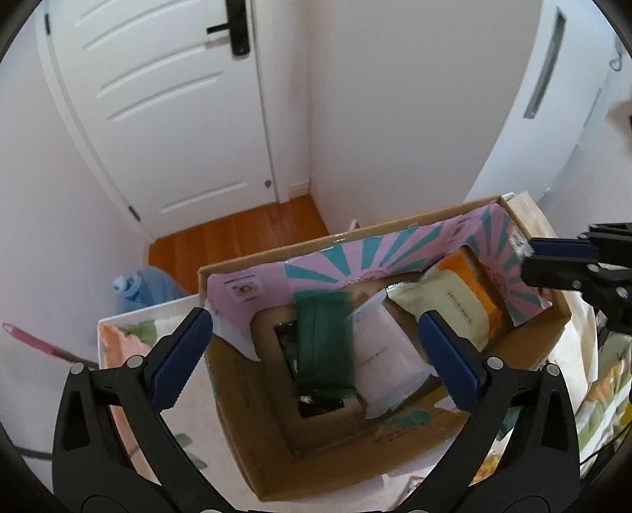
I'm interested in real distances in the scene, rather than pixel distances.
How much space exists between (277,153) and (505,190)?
0.942 metres

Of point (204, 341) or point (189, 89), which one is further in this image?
point (189, 89)

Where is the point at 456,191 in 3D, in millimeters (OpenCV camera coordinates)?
(232, -82, 350)

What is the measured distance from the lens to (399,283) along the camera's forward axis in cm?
24.7

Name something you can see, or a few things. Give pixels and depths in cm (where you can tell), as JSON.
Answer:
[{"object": "white door", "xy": [158, 99], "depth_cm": 63.7}, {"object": "green packet", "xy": [324, 347], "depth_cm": 19.4}, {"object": "cardboard box", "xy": [395, 446]}]

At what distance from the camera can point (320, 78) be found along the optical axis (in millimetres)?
716

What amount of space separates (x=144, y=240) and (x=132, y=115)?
725 millimetres

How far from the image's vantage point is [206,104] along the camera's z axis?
0.745 m

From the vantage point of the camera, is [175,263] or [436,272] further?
[175,263]

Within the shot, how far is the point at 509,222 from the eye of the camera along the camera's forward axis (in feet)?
0.684

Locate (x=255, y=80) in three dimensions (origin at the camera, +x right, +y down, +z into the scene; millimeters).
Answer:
(-227, -596, 745)

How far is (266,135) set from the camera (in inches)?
38.16

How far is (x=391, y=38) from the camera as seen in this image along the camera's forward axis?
13.00 inches

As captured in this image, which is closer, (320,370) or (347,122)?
(320,370)

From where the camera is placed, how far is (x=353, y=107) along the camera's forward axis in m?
0.589

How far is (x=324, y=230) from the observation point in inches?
48.65

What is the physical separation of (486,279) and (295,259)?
9.89 inches

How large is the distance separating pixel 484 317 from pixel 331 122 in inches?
29.88
